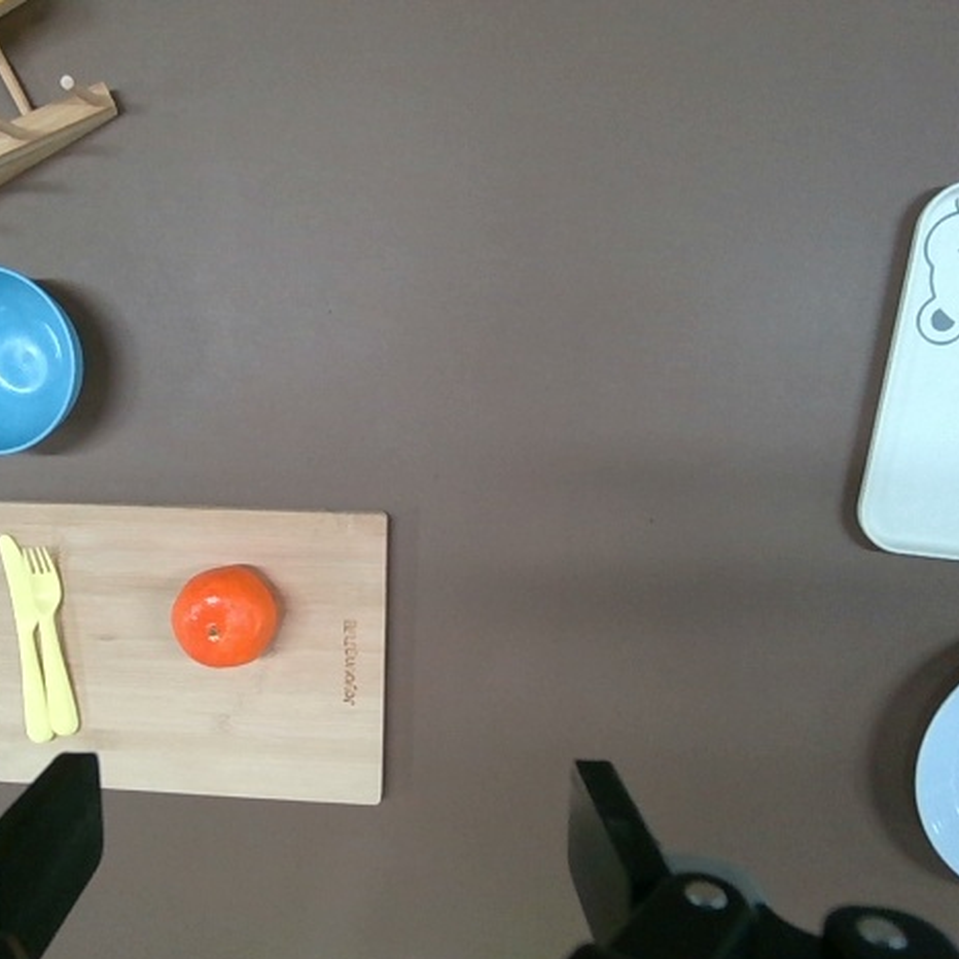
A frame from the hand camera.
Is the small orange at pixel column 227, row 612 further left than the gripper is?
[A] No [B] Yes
B
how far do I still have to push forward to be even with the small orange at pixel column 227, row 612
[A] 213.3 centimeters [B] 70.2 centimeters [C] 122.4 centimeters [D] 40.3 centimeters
D
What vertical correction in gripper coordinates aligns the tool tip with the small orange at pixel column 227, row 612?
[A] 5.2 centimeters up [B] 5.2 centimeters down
B
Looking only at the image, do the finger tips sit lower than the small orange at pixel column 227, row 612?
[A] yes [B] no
A
